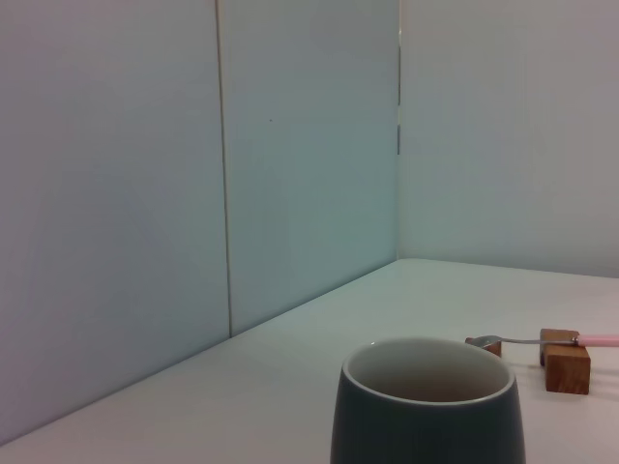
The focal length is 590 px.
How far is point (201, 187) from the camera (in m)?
0.543
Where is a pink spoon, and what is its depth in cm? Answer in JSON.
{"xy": [542, 340], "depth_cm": 47.7}
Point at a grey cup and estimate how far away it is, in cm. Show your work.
Location: (427, 404)
Edges: (336, 400), (518, 400)
Size in pixels = 518 - 336 = 182 px
Physical size ≈ 8.1 cm
Depth = focal length * physical size / size in pixels = 590 * 8.1 / 182 = 26.3 cm
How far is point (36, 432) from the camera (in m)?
0.414
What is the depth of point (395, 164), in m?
0.888
